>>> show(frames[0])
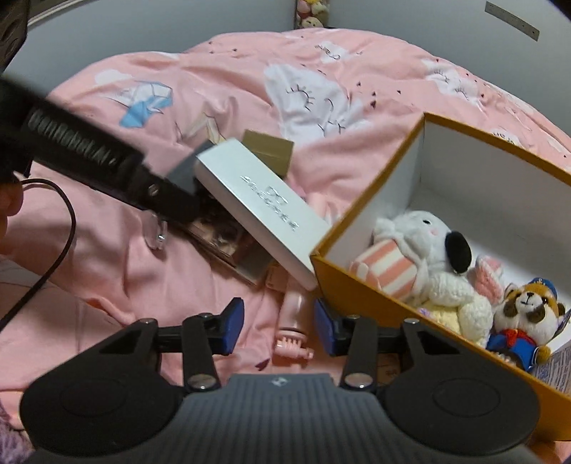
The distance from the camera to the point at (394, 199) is 24.5 centimeters.
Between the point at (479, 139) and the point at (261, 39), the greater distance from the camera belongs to the point at (261, 39).
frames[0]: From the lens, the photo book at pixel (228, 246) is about 25.4 centimeters away.
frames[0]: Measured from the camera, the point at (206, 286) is 26.0 centimeters away.
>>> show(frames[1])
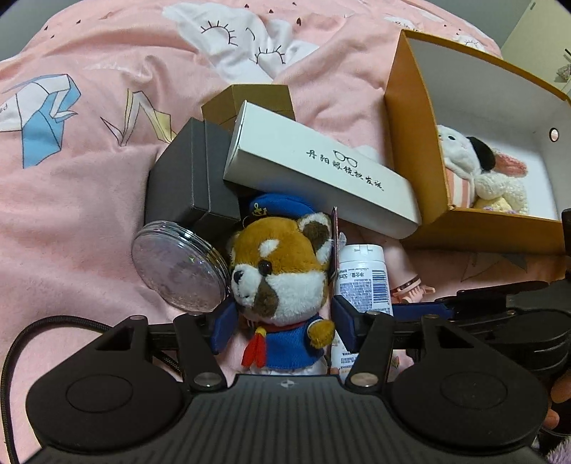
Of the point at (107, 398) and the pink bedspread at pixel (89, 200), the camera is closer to the point at (107, 398).
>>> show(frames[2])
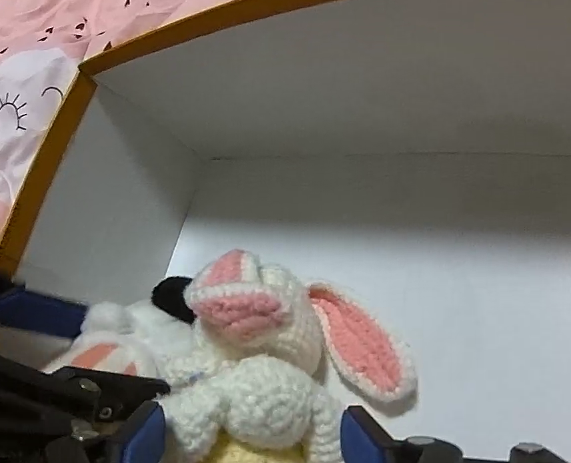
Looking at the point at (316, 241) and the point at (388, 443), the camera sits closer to the point at (388, 443).
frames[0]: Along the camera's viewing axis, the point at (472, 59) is 116.9 centimeters out.
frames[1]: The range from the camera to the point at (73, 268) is 11.1 centimeters.
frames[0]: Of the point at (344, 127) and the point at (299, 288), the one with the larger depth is the point at (344, 127).
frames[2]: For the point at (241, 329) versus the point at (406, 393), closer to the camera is the point at (241, 329).
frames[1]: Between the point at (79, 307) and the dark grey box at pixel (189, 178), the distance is 9.3 centimeters.
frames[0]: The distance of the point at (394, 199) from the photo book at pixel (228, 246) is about 16.8 centimeters.
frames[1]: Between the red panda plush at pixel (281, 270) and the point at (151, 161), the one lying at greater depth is the point at (151, 161).
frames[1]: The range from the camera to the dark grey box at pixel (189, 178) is 14.1 centimeters.
